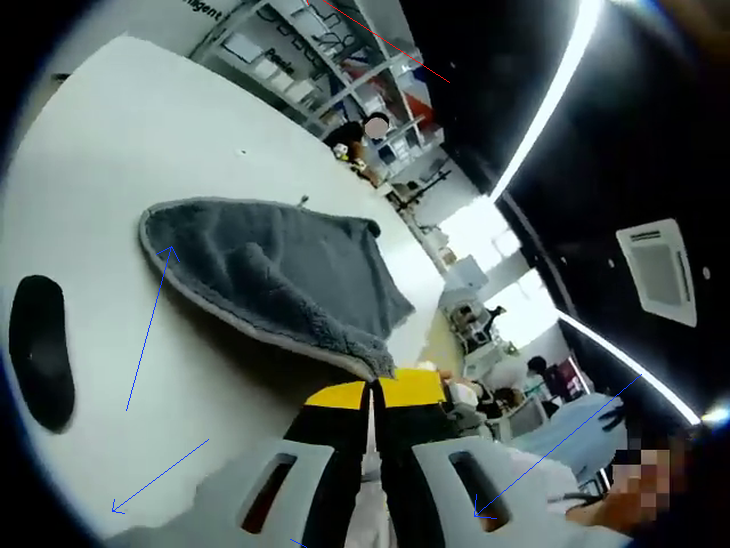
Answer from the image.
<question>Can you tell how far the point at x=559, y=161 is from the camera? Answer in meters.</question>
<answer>2.22</answer>
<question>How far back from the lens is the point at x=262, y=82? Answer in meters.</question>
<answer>1.56</answer>
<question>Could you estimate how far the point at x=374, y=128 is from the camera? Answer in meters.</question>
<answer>2.13</answer>
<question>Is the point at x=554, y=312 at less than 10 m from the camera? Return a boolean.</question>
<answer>true</answer>
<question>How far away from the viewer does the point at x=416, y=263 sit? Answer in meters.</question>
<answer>1.40</answer>
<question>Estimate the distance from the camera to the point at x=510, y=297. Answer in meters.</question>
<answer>5.49</answer>
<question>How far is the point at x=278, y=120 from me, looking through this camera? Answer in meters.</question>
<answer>0.82</answer>
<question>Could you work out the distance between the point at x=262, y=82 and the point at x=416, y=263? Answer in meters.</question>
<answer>2.14</answer>
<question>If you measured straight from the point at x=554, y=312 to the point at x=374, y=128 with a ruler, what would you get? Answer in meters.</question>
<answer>6.32</answer>
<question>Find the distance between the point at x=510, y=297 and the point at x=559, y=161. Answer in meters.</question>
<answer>4.05</answer>
